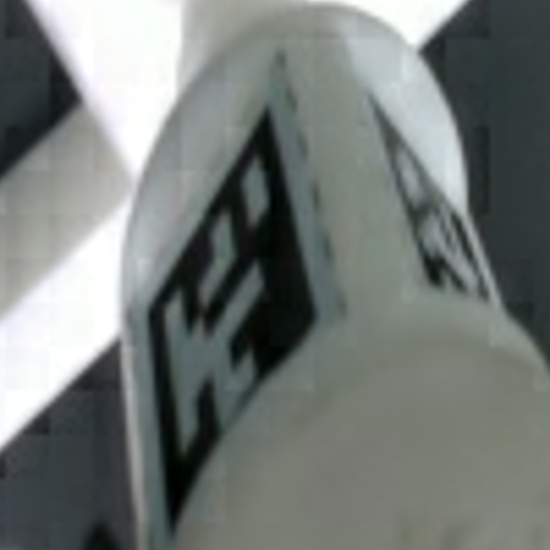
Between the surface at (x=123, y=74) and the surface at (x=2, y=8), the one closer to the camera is the surface at (x=123, y=74).
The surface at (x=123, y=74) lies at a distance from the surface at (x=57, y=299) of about 6.7 cm.
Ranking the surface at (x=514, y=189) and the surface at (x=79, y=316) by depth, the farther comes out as the surface at (x=514, y=189).
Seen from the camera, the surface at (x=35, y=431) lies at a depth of 27.8 cm.
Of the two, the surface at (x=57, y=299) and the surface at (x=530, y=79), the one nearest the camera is the surface at (x=57, y=299).
